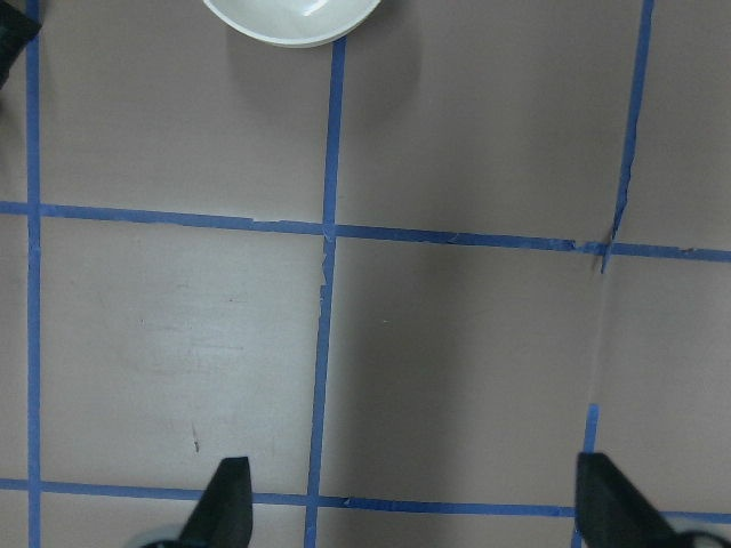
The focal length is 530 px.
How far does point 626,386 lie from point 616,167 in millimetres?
189

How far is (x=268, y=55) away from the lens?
41.8cm

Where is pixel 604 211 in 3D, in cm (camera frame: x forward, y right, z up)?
(44.0, 19.6, 5.4)

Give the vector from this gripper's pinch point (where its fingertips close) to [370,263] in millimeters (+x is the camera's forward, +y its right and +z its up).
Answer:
(282, -11, 68)

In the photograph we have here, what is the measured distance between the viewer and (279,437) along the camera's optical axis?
18.08 inches

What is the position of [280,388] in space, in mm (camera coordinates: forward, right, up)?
(454, -76, -97)

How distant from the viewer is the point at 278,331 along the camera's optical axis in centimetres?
44.7

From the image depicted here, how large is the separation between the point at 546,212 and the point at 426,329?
13.9 centimetres

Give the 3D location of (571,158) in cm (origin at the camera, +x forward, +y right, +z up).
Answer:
(43.4, 16.6, 9.7)

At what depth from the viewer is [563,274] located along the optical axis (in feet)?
1.463

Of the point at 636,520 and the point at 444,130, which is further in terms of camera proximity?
the point at 444,130

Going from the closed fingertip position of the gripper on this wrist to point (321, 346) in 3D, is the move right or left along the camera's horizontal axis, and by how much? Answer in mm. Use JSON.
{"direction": "left", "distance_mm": 52}

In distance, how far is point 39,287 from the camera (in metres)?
0.436

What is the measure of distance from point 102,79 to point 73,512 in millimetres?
368

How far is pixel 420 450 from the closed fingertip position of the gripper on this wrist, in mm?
321

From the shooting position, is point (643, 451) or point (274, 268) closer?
point (274, 268)

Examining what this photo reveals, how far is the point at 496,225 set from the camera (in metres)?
0.440

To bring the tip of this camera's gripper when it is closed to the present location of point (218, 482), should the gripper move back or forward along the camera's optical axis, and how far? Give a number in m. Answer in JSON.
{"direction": "back", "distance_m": 0.031}

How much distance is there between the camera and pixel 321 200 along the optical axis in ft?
1.424

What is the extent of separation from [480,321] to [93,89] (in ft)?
1.198

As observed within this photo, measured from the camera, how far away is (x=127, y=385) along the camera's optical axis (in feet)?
1.473

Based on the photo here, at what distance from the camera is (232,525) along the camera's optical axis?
0.126 m

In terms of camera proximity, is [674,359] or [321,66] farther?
[674,359]

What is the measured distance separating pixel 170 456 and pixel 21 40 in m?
0.355

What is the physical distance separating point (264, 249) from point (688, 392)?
388mm

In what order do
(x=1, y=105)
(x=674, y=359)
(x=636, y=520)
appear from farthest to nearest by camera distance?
(x=674, y=359) > (x=1, y=105) > (x=636, y=520)

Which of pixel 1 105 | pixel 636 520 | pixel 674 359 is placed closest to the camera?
pixel 636 520
